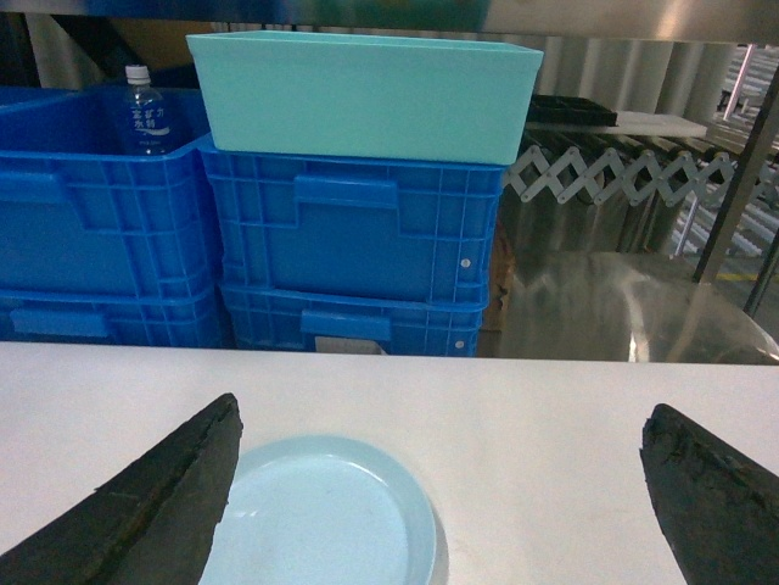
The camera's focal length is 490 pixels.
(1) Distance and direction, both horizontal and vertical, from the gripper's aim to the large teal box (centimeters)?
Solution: left 11.9 / up 1.4
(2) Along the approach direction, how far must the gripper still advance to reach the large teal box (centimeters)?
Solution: 40.5
